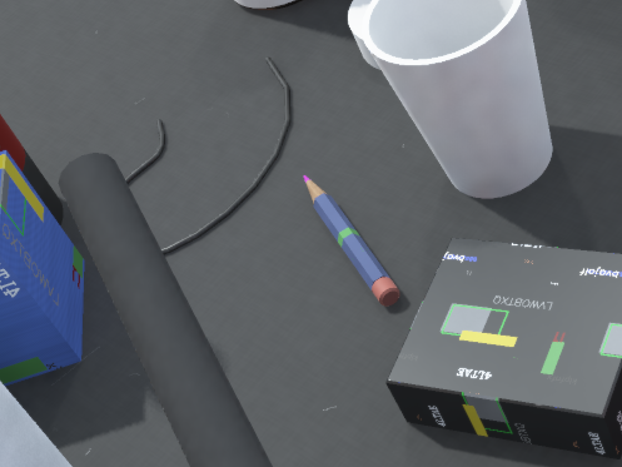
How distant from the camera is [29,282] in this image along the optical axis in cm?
61.2

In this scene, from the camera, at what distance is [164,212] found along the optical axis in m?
0.69

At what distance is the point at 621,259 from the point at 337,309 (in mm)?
129

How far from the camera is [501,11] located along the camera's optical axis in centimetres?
59.8

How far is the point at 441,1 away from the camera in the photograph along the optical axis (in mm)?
606

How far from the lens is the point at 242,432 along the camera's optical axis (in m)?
0.42

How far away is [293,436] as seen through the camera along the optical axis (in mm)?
570

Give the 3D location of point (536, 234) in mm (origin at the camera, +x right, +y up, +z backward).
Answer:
(93, 0, -595)

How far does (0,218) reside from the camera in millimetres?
604

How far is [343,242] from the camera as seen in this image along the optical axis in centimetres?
62.1

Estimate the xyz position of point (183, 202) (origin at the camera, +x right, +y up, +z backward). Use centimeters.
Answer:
(-6.2, 1.5, -69.1)

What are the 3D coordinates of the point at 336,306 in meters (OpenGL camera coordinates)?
(0.011, -0.031, -0.609)

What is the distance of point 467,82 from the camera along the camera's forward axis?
1.837 feet
